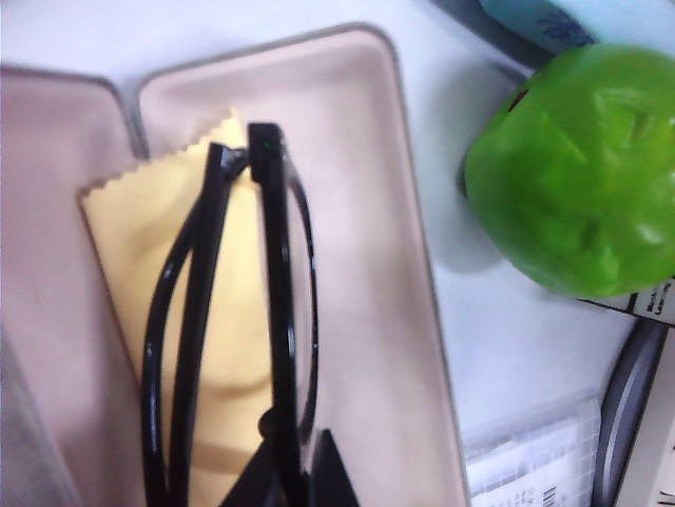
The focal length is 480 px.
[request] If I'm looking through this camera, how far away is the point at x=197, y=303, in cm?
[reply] 9.9cm
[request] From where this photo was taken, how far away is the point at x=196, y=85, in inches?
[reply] 5.2in
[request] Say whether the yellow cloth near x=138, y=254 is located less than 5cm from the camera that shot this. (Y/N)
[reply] N
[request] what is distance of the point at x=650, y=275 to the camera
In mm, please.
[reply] 142mm
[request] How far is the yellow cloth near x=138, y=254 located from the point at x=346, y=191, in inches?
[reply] 2.8in
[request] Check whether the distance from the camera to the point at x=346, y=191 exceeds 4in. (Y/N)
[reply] Y
